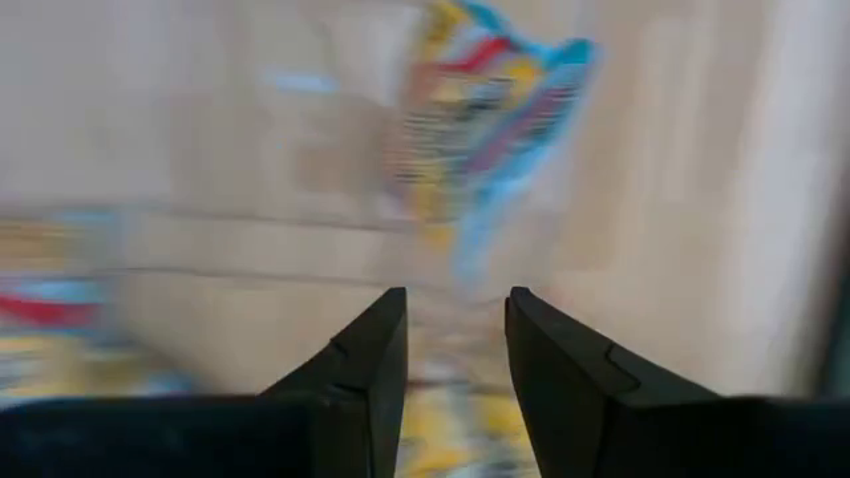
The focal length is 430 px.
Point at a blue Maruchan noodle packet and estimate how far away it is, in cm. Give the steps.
Pixel: (497, 86)
Opposite edges: (435, 245), (512, 32)
Apparent size = sqrt((512 - 435)^2 + (245 - 32)^2) = 226 px
True size ≈ 14.9 cm
Depth = focal length * true size / apparent size = 430 * 14.9 / 226 = 28.3 cm
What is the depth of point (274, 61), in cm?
25.8
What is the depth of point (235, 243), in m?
0.28
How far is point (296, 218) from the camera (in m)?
0.29
